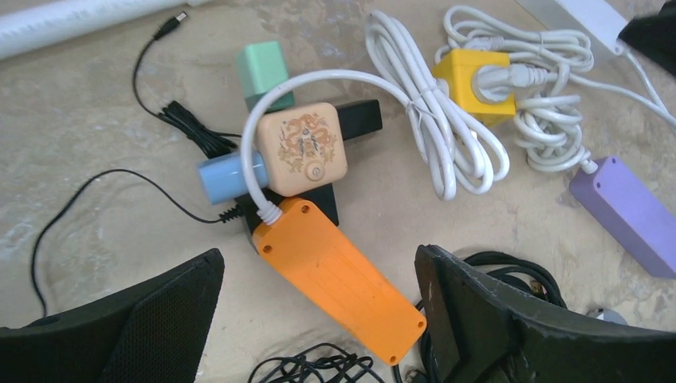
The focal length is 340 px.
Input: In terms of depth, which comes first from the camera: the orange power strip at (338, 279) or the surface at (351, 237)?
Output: The orange power strip at (338, 279), by the look of it.
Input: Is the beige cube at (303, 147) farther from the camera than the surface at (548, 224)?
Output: no
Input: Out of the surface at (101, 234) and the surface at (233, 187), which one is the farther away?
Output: I'd go with the surface at (101, 234).
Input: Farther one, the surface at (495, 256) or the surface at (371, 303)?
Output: The surface at (495, 256) is further.
